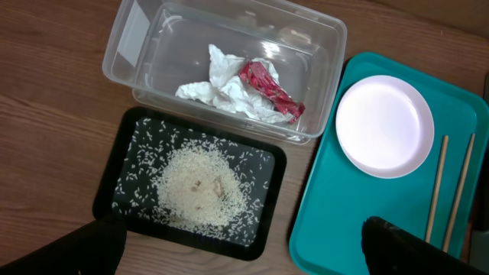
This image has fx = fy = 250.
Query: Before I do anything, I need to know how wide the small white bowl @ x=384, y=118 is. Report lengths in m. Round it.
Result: 0.19 metres
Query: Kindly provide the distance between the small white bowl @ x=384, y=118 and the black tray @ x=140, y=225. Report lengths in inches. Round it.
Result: 19 inches
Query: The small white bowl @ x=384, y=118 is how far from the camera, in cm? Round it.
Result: 46 centimetres
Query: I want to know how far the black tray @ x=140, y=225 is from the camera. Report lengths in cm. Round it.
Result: 41 centimetres
